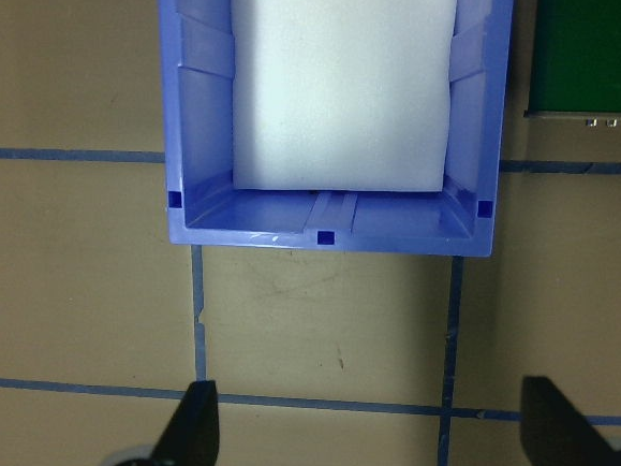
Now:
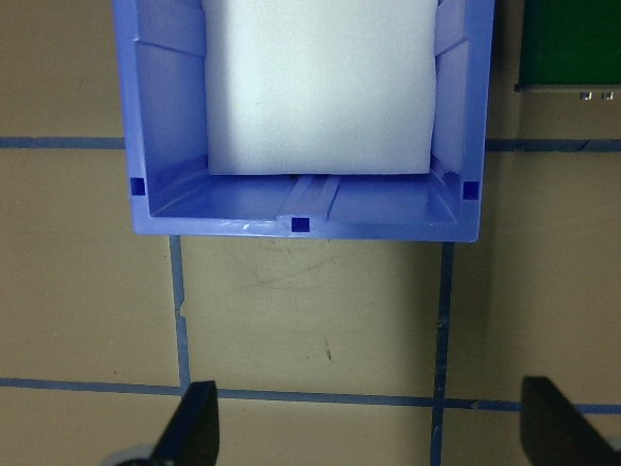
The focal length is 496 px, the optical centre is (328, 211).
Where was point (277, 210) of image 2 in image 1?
[303, 224]
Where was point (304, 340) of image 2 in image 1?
[317, 349]
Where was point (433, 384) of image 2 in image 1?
[441, 394]
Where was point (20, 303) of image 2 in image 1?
[45, 308]
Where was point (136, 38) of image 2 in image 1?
[180, 63]
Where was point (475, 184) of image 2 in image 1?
[490, 203]
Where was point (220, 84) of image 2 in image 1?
[247, 104]
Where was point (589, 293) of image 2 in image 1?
[591, 308]
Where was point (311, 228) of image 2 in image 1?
[336, 241]
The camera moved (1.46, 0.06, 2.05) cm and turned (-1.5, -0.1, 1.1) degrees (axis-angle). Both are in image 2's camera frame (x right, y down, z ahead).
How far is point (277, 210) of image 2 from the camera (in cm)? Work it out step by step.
Same point in image 1: (303, 224)
Lens distortion: small
With the camera's turn undone = (303, 224) rotated by (1.5, 0.1, -1.1) degrees = (304, 211)
Parallax in x = 304 − 277 = 27 px
Pixels from centre = 304 − 328 = -24 px
Depth = (focal length × move right − pixels from centre × move ahead) ÷ parallax = (496 × 1.46 − (-24) × 2.05) ÷ 27 = (724.16 − (-49.2)) ÷ 27 = 773.36 ÷ 27 = 28.6 cm
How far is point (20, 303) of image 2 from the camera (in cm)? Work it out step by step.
Same point in image 1: (45, 308)
Lens distortion: small
With the camera's turn undone = (45, 308) rotated by (1.5, 0.1, -1.1) degrees = (49, 300)
Parallax in x = 49 − 20 = 29 px
Pixels from centre = 49 − 328 = -279 px
Depth = (focal length × move right − pixels from centre × move ahead) ÷ parallax = (496 × 1.46 − (-279) × 2.05) ÷ 29 = (724.16 − (-571.95)) ÷ 29 = 1296.11 ÷ 29 = 44.7 cm
